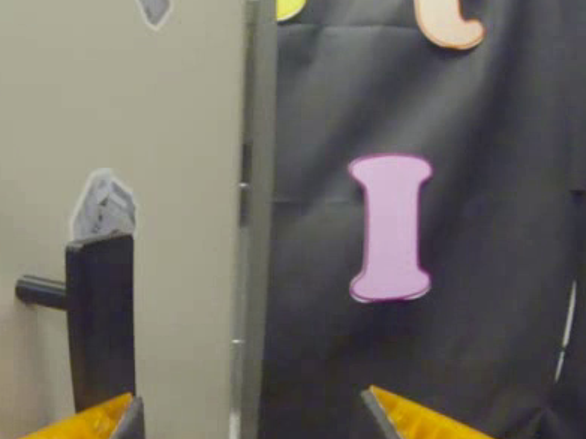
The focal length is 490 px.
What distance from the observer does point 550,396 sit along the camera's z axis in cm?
97.3

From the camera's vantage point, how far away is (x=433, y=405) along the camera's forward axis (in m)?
0.964

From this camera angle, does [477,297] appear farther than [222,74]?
Yes

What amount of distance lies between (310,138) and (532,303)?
0.633m

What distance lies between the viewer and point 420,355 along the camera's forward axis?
0.956m

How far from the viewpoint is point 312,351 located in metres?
0.942

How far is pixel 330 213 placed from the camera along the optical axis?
3.080ft

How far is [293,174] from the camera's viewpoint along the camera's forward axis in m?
0.934

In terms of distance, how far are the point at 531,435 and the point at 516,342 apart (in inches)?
12.48

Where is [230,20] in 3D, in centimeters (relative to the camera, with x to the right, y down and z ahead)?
(-4.1, -16.0, 30.9)

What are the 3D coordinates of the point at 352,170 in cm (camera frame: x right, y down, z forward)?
(12.0, -11.0, 93.5)

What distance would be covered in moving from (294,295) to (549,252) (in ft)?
1.871

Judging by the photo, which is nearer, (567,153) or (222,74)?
(222,74)

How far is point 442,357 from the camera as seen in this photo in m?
0.959

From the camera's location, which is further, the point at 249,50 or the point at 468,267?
the point at 468,267

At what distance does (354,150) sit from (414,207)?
6.95 inches

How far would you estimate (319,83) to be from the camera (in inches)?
36.37

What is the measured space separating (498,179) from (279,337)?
0.586 m

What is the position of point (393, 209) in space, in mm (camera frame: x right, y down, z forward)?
(202, -23, 943)

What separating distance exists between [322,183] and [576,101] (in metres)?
0.619

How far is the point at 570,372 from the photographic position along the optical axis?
36.17 inches
